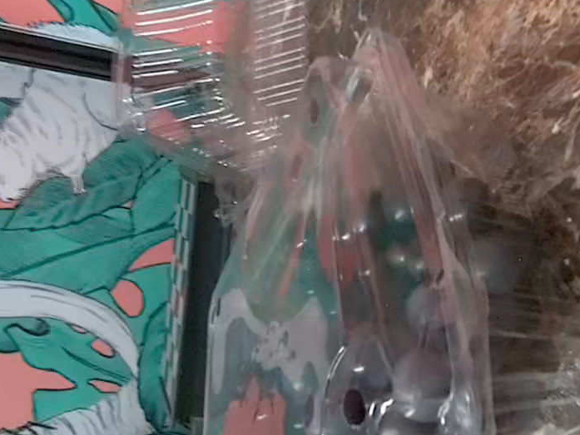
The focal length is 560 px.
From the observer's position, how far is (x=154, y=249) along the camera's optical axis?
2.652 ft

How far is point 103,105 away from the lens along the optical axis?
0.829 meters

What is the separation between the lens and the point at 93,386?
75.6 centimetres

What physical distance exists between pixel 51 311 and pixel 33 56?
300 mm

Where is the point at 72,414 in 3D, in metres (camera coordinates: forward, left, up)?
(0.743, 0.247, -0.220)

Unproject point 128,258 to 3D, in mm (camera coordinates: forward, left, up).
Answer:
(797, 198, -50)

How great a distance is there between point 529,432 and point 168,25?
0.270 meters

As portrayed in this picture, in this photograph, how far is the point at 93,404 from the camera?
75.2 cm

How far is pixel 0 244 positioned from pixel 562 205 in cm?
72.6

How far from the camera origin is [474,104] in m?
0.216

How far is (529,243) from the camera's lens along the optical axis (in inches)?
7.11

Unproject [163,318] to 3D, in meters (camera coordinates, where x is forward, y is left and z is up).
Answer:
(0.794, 0.155, -0.124)

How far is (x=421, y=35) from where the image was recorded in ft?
0.858

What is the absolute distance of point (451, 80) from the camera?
233 millimetres

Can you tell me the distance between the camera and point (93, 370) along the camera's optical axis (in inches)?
29.92
